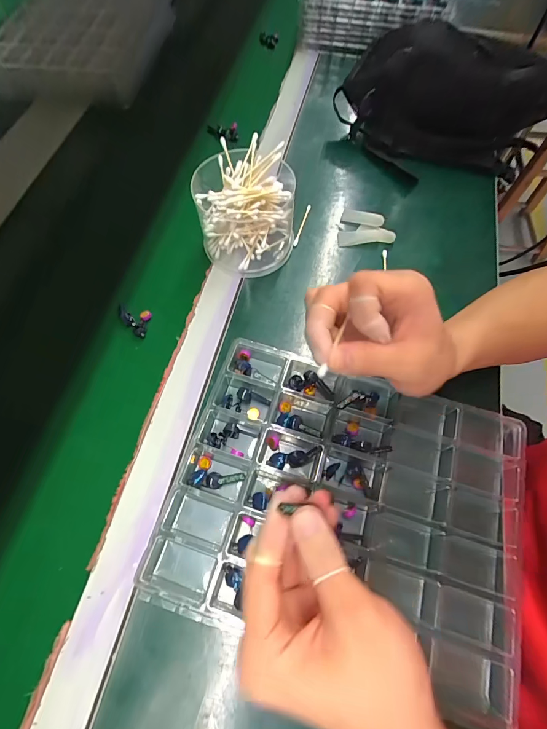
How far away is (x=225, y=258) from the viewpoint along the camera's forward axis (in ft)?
1.398

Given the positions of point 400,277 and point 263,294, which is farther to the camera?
point 263,294

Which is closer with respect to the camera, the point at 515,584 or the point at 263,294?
the point at 515,584

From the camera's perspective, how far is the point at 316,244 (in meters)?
0.448

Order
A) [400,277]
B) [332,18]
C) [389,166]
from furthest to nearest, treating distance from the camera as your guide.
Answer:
[389,166], [332,18], [400,277]

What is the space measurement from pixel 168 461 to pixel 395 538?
216mm

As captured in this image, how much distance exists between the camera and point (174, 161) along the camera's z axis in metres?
0.690

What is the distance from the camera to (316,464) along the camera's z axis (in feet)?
1.065

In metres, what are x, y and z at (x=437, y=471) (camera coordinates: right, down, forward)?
(0.152, 0.099, 0.328)

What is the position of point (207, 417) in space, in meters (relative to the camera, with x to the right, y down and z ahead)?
(-0.061, 0.049, 0.327)

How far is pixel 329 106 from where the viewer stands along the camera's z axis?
600 mm

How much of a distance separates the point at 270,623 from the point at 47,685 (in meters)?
0.215

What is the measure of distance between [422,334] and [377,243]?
24.1 centimetres

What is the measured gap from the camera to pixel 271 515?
20.6cm

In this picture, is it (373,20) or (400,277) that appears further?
(373,20)

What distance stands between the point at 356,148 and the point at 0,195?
0.684m

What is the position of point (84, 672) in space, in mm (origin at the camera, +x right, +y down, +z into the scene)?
(-143, 233, 270)

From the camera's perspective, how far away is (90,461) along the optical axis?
855mm

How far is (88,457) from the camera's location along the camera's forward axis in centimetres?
85.8

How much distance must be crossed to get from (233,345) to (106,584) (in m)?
0.232

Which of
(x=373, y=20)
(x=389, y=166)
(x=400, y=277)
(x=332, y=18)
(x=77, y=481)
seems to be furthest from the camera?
(x=77, y=481)

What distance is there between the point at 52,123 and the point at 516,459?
858mm

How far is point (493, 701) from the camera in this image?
0.838ft
